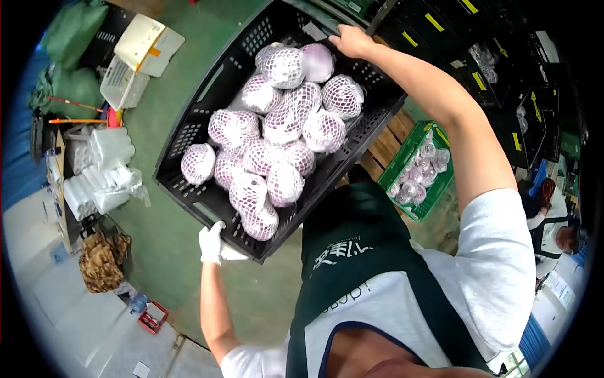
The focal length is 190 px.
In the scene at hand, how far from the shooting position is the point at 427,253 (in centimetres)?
23.1

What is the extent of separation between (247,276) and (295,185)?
1.537 m

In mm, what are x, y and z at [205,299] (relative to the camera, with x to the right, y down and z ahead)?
(-219, 257, 359)

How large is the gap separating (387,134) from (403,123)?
6.04 inches

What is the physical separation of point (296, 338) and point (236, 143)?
0.469 m

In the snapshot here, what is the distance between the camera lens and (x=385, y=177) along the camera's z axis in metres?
1.190

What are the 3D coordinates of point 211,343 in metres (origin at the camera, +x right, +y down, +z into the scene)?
(-0.191, 0.335, 0.288)

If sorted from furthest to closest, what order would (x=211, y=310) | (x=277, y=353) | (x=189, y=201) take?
(x=189, y=201)
(x=211, y=310)
(x=277, y=353)

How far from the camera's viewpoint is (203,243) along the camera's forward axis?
0.439m

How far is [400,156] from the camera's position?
3.772ft

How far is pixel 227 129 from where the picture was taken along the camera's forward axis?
466 mm

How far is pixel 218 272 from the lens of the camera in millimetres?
413

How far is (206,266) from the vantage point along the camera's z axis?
1.324 ft

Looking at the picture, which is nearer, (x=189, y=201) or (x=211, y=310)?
(x=211, y=310)

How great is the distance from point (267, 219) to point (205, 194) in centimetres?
21.9

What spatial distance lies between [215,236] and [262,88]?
1.300 feet

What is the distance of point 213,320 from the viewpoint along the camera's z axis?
0.327 metres

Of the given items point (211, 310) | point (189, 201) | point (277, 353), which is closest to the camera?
point (277, 353)

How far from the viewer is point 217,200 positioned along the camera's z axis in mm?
571

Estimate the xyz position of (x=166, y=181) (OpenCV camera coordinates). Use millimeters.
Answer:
(-370, -23, 446)

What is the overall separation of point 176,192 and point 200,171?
9.4cm

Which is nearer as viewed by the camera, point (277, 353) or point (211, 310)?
point (277, 353)

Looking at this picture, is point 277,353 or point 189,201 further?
point 189,201
